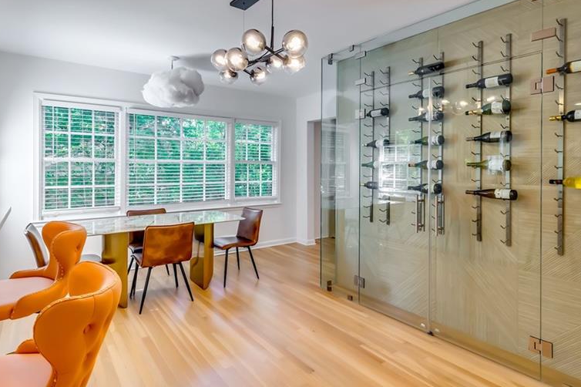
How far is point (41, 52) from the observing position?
3.71 m

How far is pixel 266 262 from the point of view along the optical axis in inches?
198

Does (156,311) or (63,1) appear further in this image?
(156,311)

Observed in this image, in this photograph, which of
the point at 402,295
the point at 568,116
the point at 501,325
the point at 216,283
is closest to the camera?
the point at 568,116

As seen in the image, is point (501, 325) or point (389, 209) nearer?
point (501, 325)

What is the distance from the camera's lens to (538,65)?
2.31 metres

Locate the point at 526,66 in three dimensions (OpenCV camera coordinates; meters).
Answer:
(1.61, -0.87, 2.37)

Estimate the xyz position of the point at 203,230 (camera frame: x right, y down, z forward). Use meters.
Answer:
(-0.99, 0.40, 3.98)

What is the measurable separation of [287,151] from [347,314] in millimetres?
3465

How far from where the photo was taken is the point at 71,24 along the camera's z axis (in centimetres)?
293

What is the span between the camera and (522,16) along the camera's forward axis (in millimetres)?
2357

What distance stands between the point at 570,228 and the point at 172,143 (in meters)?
4.51

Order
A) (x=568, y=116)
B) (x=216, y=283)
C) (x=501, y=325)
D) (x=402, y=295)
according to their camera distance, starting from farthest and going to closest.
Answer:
(x=216, y=283), (x=402, y=295), (x=501, y=325), (x=568, y=116)

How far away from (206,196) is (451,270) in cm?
365

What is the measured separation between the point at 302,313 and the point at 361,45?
8.71 ft

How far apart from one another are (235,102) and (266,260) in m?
2.48

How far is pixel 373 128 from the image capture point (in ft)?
11.3

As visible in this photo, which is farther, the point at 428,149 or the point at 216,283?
the point at 216,283

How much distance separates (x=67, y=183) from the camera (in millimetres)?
4184

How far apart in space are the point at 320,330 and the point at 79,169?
11.2 feet

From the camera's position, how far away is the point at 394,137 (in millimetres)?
3248

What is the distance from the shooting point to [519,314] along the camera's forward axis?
8.23ft

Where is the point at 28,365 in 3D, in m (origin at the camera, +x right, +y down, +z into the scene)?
(-0.82, 0.53, 1.13)
